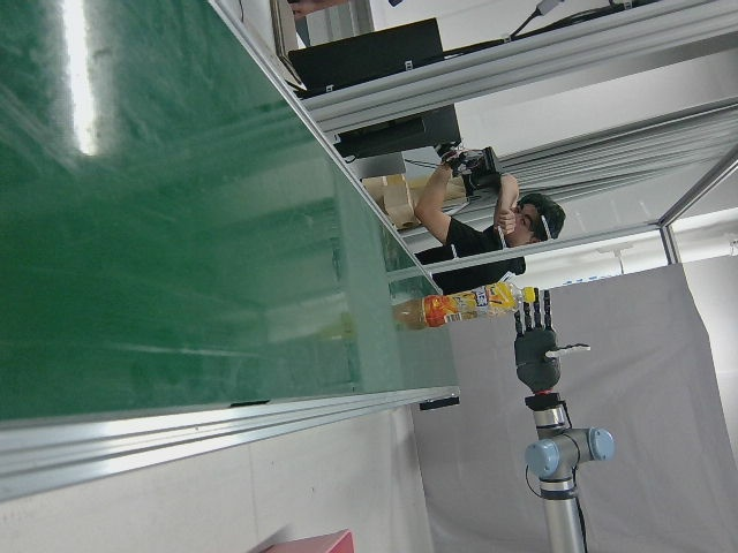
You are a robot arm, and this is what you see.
Give me the depth of the spot at (399, 448). Answer in feet. Roughly 5.0 feet.
depth from camera for the spot at (640, 471)
Answer in feet. Its depth is about 5.2 feet.
depth from camera for the spot at (288, 346)
Answer in feet. Around 1.1 feet.
How far off is the spot at (581, 451) from whoever took this picture (feet)? The spot at (581, 451) sits about 4.0 feet away.
Could you check if the spot at (394, 434) is closer to the camera than 2 feet? Reply YES or NO. NO
Which is nearer to us in this shot, the spot at (260, 370) or the spot at (581, 330)? Pretty sure it's the spot at (260, 370).
